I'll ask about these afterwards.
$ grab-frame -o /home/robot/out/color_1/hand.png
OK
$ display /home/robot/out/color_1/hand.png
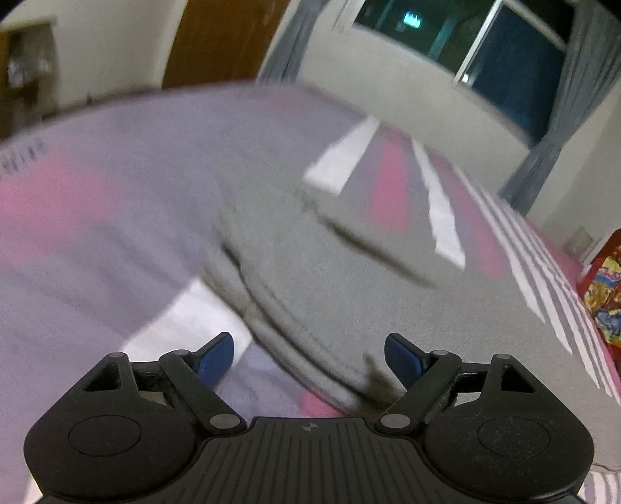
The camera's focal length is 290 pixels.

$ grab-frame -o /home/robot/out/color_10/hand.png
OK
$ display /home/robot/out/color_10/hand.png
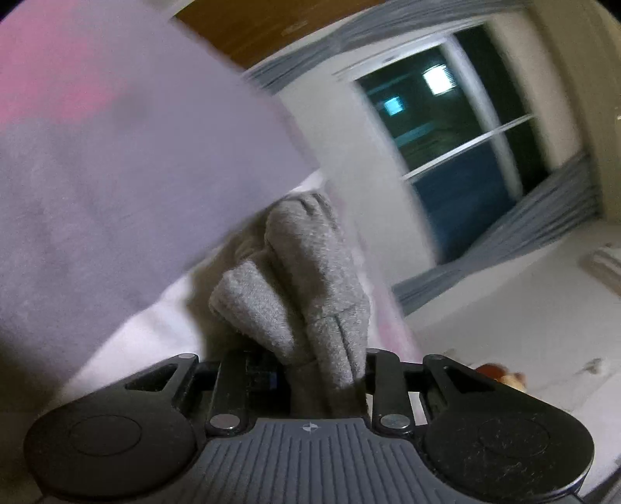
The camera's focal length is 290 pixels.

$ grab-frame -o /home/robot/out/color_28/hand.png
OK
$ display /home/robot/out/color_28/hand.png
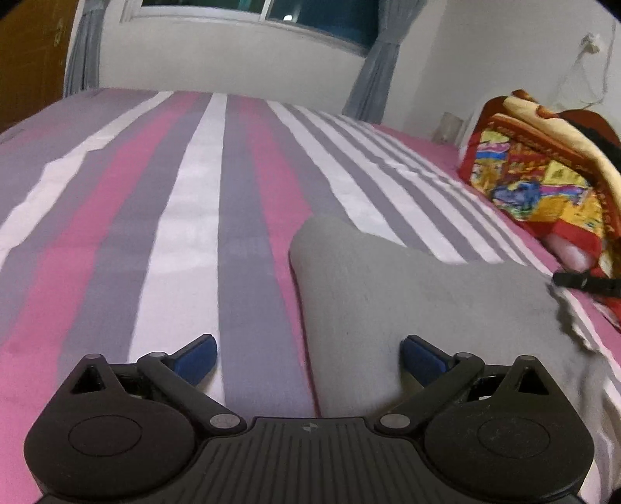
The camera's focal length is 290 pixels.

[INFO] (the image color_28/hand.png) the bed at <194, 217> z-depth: 24.6 cm
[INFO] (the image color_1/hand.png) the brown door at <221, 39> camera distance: 147.6 cm
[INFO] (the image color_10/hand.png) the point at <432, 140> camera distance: 173.6 cm
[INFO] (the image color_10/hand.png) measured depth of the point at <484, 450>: 4.4 cm
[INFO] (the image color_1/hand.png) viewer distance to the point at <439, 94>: 147.2 cm
